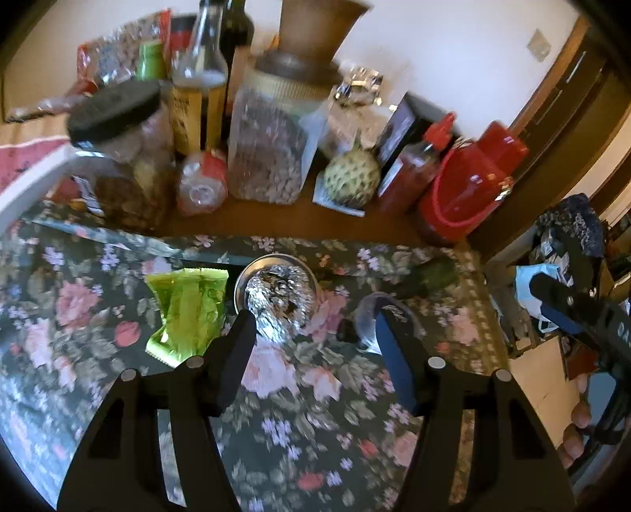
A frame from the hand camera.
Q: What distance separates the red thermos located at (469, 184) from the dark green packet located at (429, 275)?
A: roughly 0.131 m
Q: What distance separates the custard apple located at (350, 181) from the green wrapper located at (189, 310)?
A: roughly 0.222 m
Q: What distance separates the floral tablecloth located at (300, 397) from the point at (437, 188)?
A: roughly 0.300 m
